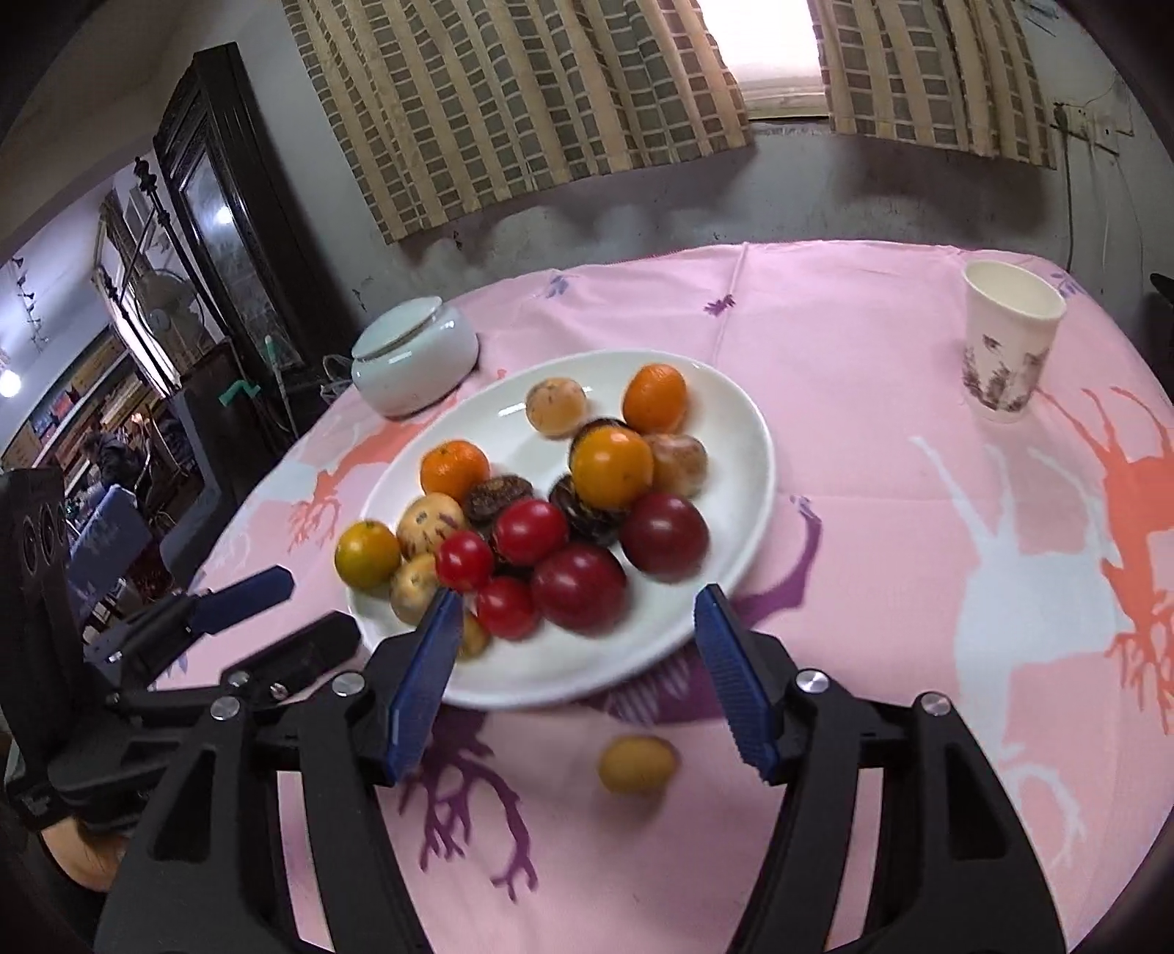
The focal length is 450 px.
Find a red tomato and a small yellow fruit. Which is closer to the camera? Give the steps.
Red tomato: pixel (462, 558), depth ≈ 20.0 cm
Small yellow fruit: pixel (637, 763), depth ≈ 13.9 cm
Comparison: 13.9 < 20.0
Closer to the camera: small yellow fruit
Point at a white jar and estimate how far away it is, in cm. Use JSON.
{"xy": [422, 346], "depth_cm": 39.2}
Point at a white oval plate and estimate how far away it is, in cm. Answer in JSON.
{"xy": [552, 667], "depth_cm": 19.0}
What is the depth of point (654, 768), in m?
0.14
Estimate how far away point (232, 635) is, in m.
0.28
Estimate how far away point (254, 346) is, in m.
1.31
